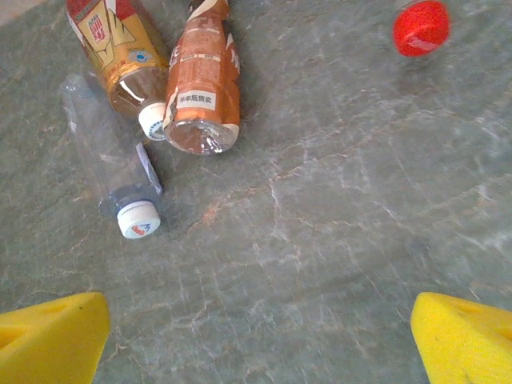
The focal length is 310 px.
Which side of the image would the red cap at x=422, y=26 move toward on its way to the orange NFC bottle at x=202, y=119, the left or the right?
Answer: Left
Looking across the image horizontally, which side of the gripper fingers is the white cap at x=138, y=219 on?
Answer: Left
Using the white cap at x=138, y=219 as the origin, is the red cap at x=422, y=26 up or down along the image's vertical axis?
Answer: Up
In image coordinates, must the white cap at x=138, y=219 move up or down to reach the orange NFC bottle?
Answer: Up
